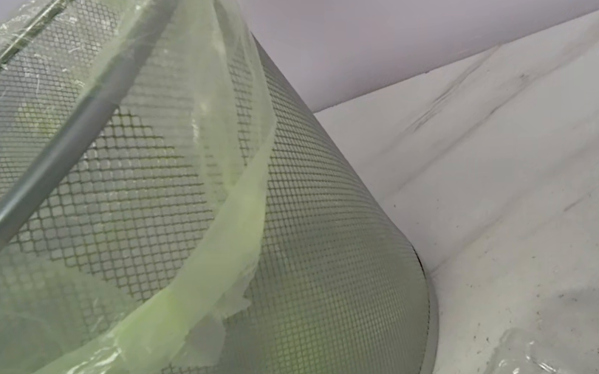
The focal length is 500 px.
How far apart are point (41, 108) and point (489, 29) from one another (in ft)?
1.34

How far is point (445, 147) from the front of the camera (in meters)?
0.45

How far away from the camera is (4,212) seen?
15.3 cm

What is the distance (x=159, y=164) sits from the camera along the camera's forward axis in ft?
0.56

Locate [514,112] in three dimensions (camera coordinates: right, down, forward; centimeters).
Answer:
(18.9, -6.1, 41.7)

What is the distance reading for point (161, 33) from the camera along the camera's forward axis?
170 millimetres

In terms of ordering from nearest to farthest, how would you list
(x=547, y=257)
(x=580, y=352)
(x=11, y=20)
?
1. (x=580, y=352)
2. (x=547, y=257)
3. (x=11, y=20)

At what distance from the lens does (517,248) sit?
35.2cm

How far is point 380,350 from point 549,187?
17.8 cm

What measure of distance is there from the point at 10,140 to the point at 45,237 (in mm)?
251

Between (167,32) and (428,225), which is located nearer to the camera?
(167,32)

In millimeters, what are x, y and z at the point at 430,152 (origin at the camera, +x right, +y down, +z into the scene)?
(125, -31, 455)

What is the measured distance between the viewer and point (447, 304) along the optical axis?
36.4cm

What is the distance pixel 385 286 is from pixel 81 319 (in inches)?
6.94

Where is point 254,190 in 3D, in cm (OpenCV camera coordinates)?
(-1.6, 0.1, 18.5)

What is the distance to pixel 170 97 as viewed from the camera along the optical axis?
0.560ft

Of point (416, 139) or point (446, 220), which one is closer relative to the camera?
point (446, 220)

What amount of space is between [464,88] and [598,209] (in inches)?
7.18

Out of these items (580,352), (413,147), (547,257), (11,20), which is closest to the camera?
(580,352)

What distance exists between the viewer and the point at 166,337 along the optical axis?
0.16 m

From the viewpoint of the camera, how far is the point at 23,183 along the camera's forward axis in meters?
0.15

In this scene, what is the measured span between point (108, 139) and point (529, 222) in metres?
0.30

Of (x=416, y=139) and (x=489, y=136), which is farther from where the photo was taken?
(x=416, y=139)
